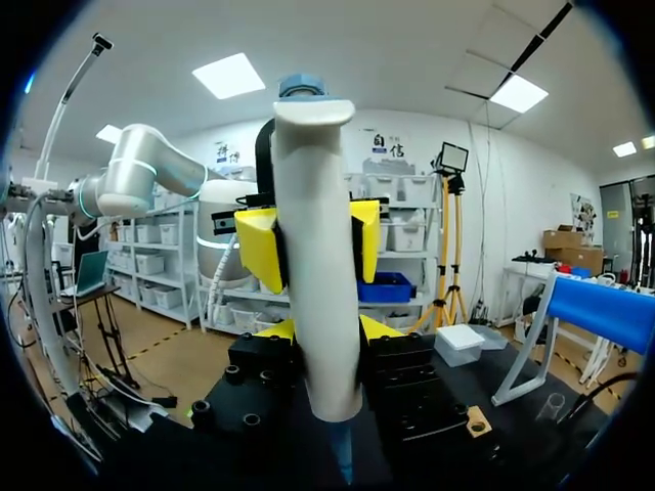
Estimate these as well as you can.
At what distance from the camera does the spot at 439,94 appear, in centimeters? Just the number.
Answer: 176.4
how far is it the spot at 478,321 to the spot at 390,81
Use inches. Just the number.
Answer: 112.6
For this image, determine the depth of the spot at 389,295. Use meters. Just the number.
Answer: 1.661
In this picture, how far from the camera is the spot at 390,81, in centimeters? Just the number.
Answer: 170.2
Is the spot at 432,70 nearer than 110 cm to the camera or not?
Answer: nope
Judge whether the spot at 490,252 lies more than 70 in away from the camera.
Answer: yep
